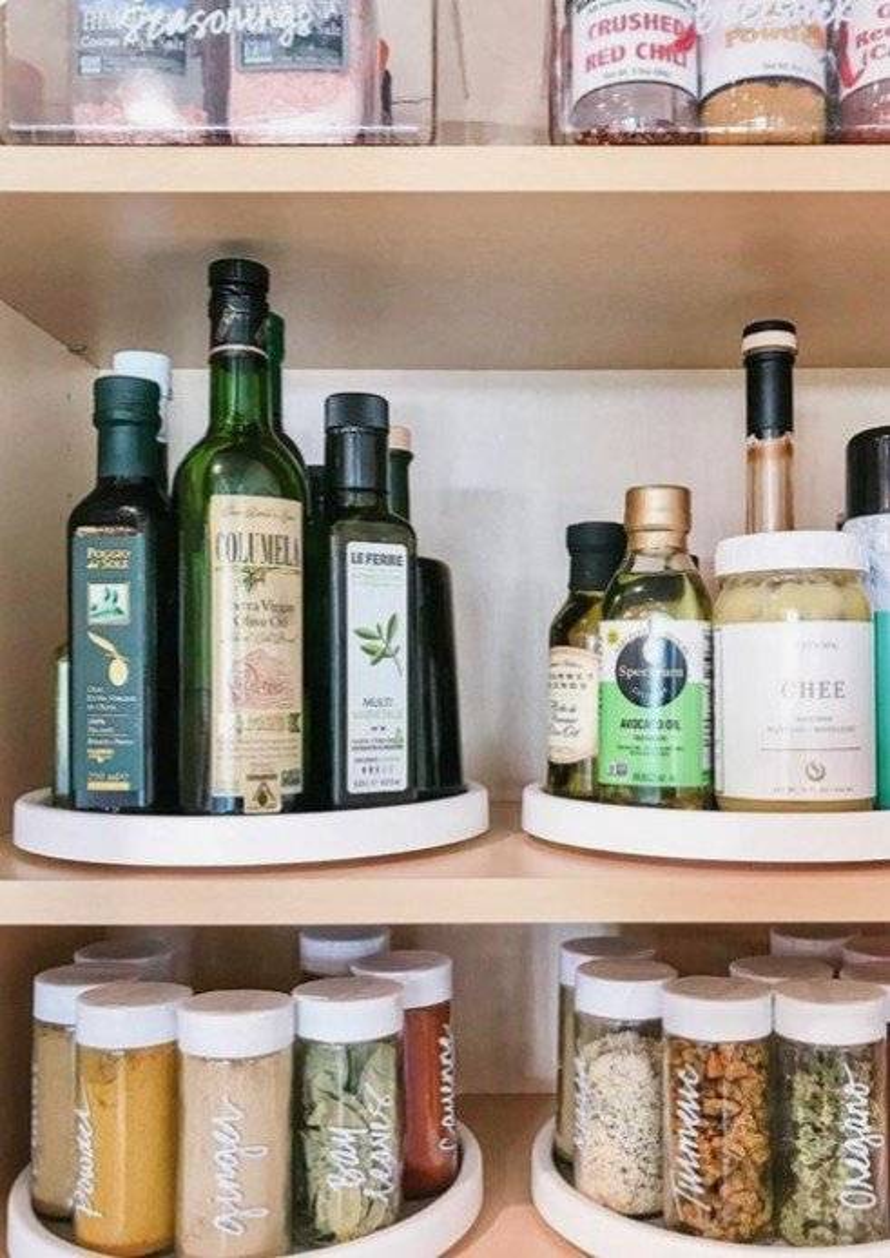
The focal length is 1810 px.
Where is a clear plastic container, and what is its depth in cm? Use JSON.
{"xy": [718, 1108], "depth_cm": 81.2}
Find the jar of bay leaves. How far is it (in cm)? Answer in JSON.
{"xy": [348, 1110], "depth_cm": 81.8}
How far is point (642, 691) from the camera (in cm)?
82.3
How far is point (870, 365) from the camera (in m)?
1.036
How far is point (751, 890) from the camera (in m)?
0.774
